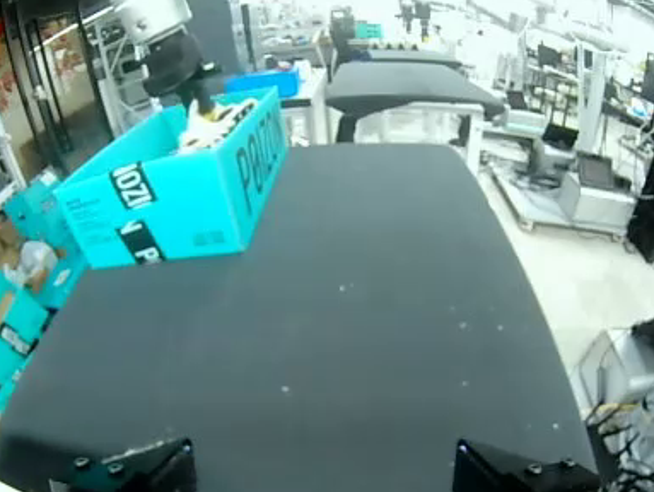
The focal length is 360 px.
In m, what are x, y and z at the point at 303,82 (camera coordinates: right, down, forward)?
(-0.112, -0.813, 1.656)

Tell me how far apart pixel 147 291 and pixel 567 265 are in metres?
1.80

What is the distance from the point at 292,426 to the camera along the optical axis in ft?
0.93

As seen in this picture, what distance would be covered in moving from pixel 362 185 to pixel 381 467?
1.572ft

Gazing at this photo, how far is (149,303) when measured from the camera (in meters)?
0.43

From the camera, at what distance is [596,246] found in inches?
64.50

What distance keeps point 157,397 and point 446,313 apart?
321 millimetres

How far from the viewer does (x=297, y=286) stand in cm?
43.1

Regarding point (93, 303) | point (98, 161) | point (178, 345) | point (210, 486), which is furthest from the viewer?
point (98, 161)

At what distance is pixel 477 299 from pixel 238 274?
0.981ft

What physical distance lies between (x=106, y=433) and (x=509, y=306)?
464mm

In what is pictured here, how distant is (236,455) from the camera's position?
262 millimetres

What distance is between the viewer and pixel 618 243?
5.442 ft

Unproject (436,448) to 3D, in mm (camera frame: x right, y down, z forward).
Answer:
(92, 163, 254)

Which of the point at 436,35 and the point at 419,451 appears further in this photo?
the point at 436,35

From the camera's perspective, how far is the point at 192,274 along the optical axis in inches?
18.53

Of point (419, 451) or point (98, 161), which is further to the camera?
point (98, 161)

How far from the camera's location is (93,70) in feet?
8.94

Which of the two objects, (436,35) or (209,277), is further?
(436,35)

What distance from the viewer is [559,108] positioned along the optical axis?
300.4cm

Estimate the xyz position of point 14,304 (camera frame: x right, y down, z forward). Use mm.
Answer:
(-1093, 133, 903)

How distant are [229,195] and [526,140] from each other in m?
3.20

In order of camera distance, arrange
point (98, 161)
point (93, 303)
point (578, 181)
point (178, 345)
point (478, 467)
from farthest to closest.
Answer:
point (578, 181), point (98, 161), point (93, 303), point (178, 345), point (478, 467)
